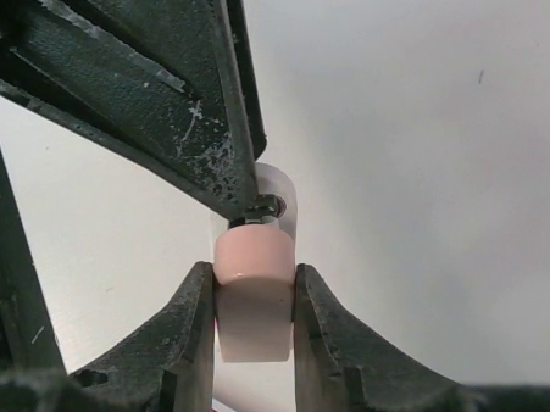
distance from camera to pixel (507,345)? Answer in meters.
0.318 m
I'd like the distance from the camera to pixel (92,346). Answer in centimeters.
31.5 cm
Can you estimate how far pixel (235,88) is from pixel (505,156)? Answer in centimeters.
29.8 cm
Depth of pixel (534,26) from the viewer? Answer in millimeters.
423 mm
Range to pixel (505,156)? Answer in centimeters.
37.3 cm
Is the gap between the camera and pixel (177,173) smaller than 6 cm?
no
